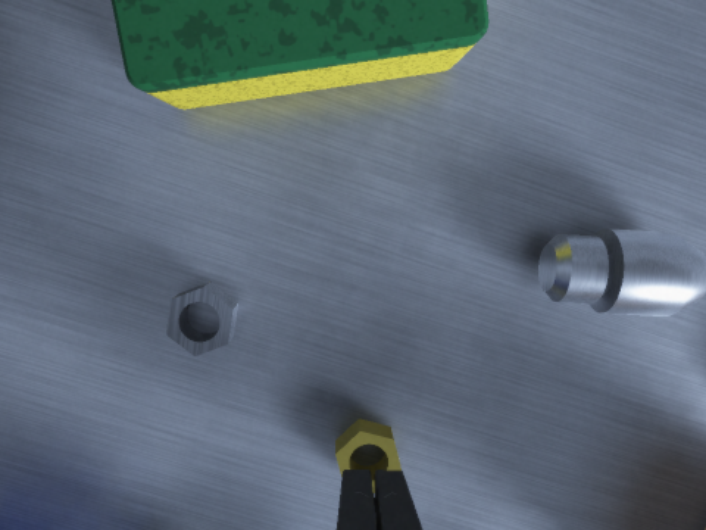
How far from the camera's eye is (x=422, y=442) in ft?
0.527

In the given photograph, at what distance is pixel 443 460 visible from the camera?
6.36 inches

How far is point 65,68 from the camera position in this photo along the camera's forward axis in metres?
0.143

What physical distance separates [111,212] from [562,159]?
120 mm

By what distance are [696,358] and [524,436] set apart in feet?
0.172

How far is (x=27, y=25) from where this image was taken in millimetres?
141

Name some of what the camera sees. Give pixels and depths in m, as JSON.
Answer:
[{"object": "nut", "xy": [366, 436], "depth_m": 0.151}, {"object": "plug", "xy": [624, 271], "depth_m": 0.134}]

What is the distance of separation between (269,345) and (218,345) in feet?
0.050

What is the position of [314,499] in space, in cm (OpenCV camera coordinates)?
(-1.1, 6.7, 16.2)

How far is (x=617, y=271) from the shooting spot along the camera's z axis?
0.449 feet

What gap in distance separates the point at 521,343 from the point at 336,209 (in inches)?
2.48

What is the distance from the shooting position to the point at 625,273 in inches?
5.27

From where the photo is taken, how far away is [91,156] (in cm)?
14.6

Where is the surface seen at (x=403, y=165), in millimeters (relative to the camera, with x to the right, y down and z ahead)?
(13, -26, 149)

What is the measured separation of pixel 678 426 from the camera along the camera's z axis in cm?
16.3
